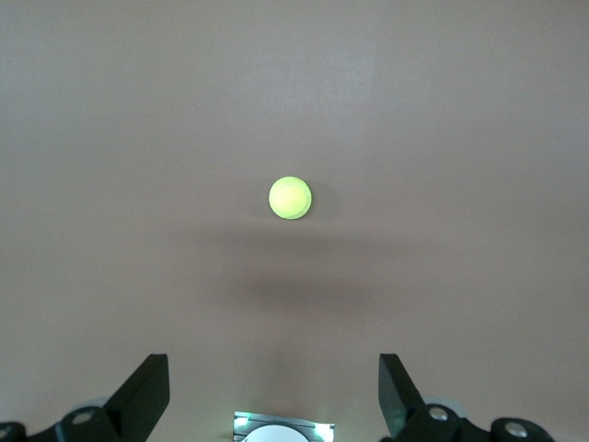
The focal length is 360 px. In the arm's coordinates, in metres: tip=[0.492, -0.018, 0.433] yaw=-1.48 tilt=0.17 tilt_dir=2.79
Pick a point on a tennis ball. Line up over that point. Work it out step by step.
Tennis ball: at (289, 197)
Going straight down, the gripper lands at: (309, 203)
Offset right in the image ~ -0.029 m
Offset up in the image ~ 0.011 m
Image right, in the arm's axes = (cos(yaw), sin(yaw)) = (cos(-1.48), sin(-1.48)) = (0.091, -0.996)
Image up, in the arm's axes = (-sin(yaw), cos(yaw)) = (0.996, 0.091)
Move = offset right * image right + offset up * image up = -0.029 * (0.091, -0.996) + 0.011 * (0.996, 0.091) = (0.008, 0.030) m
New position = tip + move = (0.492, -0.018) + (0.008, 0.030) = (0.500, 0.012) m
Length of the move = sqrt(0.008**2 + 0.030**2) = 0.031 m
Lined up to begin with (within 0.02 m)? 0.031 >= 0.02, so no
